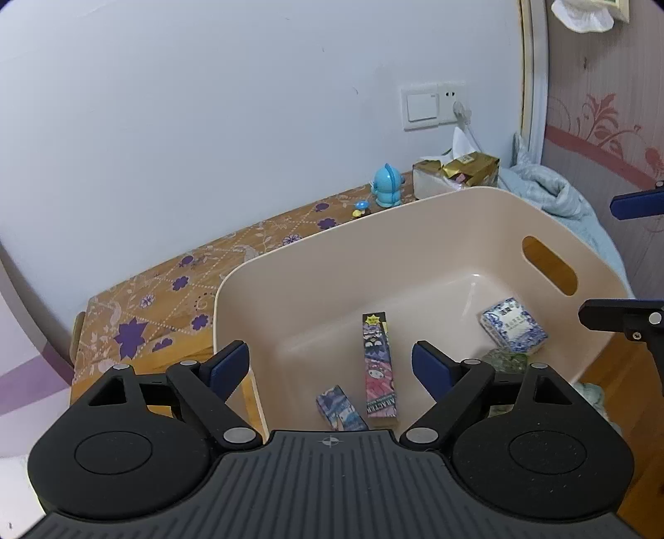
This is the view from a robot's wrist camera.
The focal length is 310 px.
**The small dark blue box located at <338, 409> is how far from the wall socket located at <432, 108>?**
About 21.8 inches.

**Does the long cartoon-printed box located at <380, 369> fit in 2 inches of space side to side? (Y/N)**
Y.

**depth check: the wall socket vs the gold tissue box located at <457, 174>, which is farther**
The wall socket.

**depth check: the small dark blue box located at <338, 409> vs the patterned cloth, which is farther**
The patterned cloth.

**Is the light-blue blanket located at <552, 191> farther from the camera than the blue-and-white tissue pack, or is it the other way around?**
The light-blue blanket.

